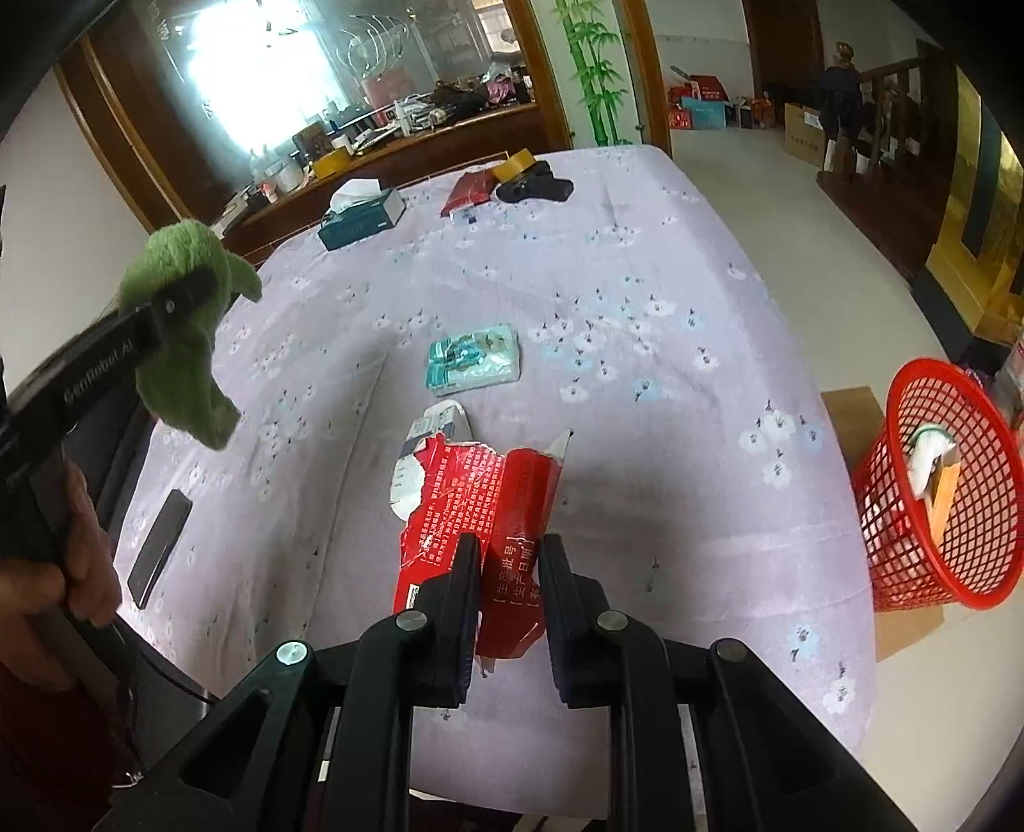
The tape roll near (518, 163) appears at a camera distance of fifty-two centimetres.
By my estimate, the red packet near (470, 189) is fifty-four centimetres from the camera.
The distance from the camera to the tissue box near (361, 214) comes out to fifty-six centimetres.
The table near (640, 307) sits thirty-two centimetres from the camera.
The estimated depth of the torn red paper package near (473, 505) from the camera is twelve centimetres.
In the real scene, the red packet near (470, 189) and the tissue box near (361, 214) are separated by nineteen centimetres, point to point.
